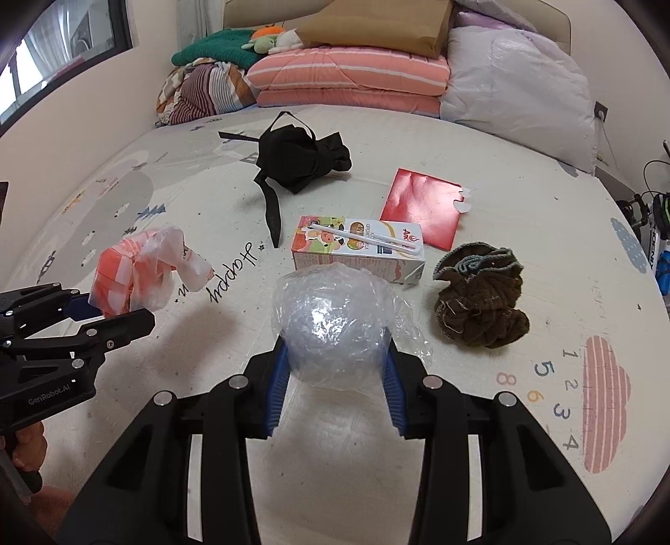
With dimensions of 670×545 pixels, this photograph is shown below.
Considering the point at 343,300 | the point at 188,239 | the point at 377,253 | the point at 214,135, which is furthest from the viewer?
the point at 214,135

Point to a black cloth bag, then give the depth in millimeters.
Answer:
(302, 162), 294 millimeters

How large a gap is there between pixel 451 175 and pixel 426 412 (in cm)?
39.1

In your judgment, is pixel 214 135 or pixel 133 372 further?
pixel 214 135

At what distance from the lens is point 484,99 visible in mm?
441

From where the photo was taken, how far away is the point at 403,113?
566mm

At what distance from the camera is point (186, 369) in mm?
190

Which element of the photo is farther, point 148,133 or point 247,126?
point 148,133

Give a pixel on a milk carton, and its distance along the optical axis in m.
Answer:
(360,247), 0.223 m

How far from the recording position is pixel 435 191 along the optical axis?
0.899 feet

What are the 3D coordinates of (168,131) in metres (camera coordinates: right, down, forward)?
(-0.651, -0.540, 0.746)

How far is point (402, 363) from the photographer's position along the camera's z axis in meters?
0.091

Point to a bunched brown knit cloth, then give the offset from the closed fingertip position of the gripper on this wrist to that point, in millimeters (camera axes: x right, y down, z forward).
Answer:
(482, 306), offset (105, -10, 34)

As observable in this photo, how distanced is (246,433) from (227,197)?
0.329 metres

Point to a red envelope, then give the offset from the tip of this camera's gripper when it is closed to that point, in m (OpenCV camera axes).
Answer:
(423,206), offset (0.099, -0.109, 0.145)

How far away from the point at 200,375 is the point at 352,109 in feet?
2.219

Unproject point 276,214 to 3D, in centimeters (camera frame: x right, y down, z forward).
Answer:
(-6.2, -5.9, 26.8)

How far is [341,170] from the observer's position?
33.5 cm

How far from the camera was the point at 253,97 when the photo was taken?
0.761 meters

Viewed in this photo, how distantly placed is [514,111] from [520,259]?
45.4cm

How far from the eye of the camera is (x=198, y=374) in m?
0.188
